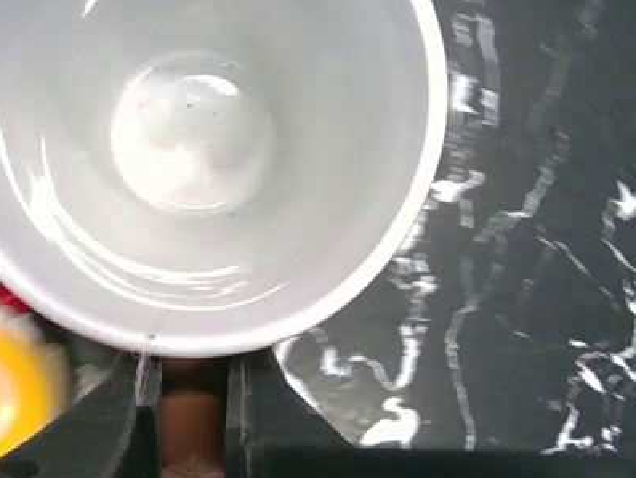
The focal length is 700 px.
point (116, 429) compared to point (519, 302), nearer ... point (116, 429)
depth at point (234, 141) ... 15.4 cm
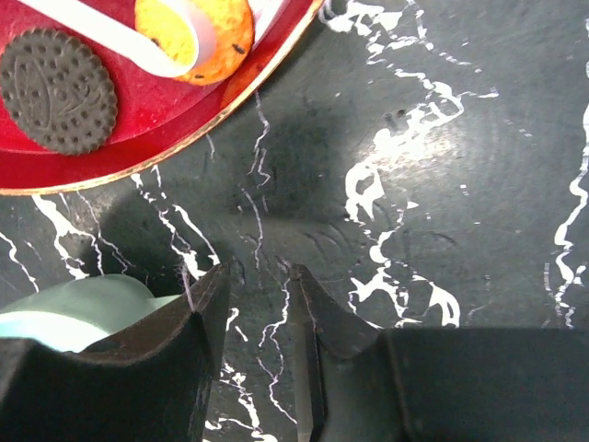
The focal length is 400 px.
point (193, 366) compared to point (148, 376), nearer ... point (148, 376)
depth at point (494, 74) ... 15.3 cm
